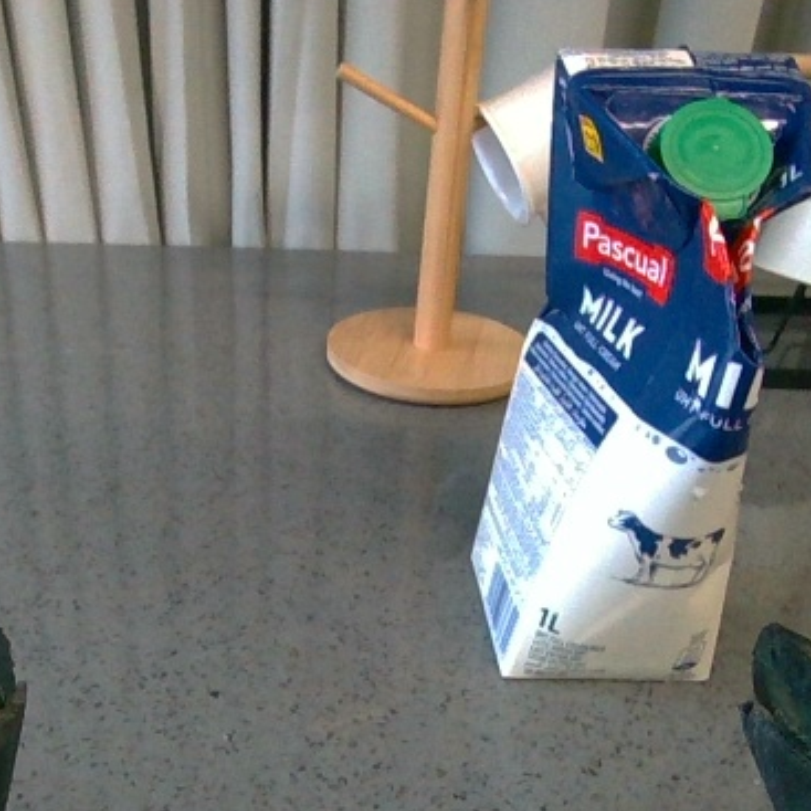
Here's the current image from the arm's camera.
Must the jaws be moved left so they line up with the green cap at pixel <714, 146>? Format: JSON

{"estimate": false}

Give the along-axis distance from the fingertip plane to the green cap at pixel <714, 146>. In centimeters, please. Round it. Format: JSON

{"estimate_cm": 16}

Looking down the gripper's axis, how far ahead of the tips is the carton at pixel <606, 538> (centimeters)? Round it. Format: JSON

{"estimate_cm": 14}

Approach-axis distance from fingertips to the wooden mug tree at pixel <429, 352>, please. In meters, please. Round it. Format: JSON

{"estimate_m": 0.41}

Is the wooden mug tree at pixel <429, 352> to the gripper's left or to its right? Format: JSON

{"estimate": "right"}

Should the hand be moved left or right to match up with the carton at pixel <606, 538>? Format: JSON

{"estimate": "right"}

